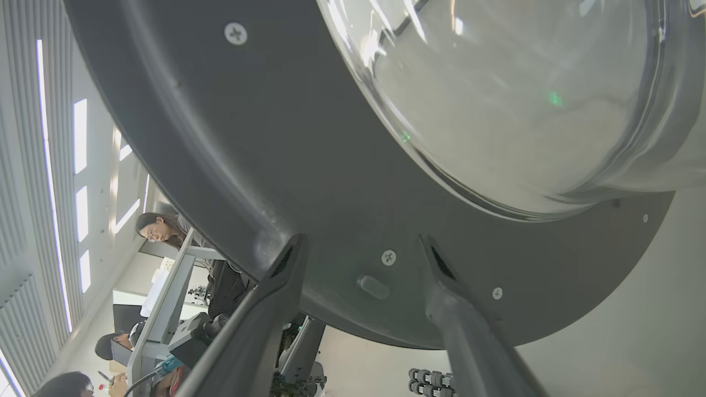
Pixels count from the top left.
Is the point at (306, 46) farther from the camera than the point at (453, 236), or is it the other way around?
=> The point at (453, 236), it's more distant.
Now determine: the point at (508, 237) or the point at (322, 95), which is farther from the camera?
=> The point at (508, 237) is more distant.
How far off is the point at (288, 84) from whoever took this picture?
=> 0.108 metres, roughly.
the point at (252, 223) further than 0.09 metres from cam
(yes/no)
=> Yes.
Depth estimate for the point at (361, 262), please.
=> 0.125 metres.
